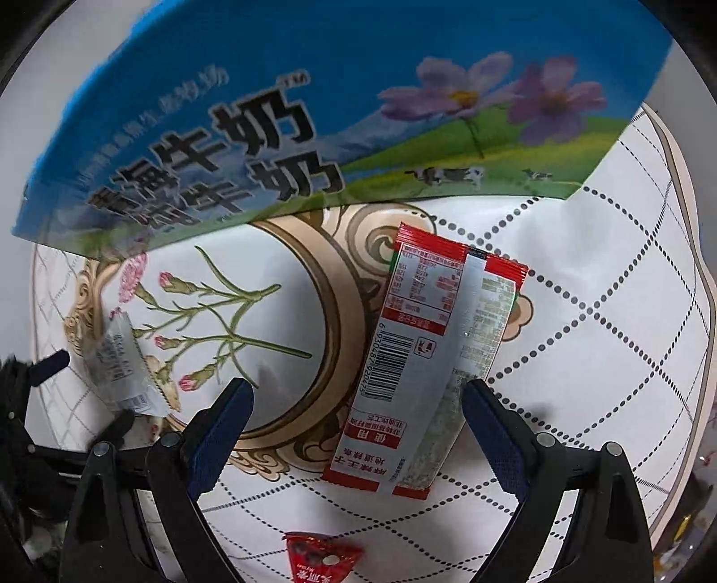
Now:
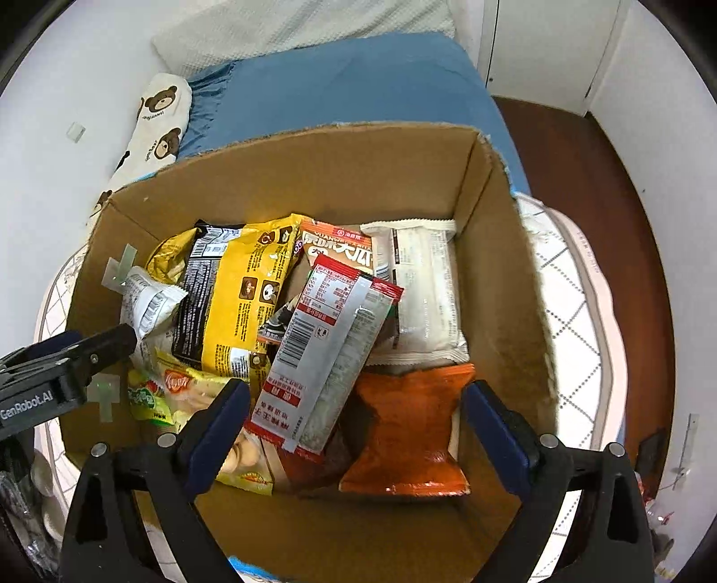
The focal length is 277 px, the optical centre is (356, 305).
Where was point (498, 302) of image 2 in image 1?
out of view
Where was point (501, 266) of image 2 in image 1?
out of view
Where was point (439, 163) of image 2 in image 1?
out of view
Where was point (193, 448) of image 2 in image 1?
on the gripper
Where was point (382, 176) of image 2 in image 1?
out of view
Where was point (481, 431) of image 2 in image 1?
on the gripper
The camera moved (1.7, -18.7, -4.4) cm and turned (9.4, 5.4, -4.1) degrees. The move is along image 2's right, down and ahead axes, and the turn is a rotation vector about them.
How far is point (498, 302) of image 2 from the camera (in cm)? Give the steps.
Same point in image 1: out of view, so can't triangulate
Estimated depth ≈ 14.8 cm
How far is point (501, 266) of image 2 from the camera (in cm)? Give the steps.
Same point in image 1: out of view, so can't triangulate
Estimated depth ≈ 14.2 cm
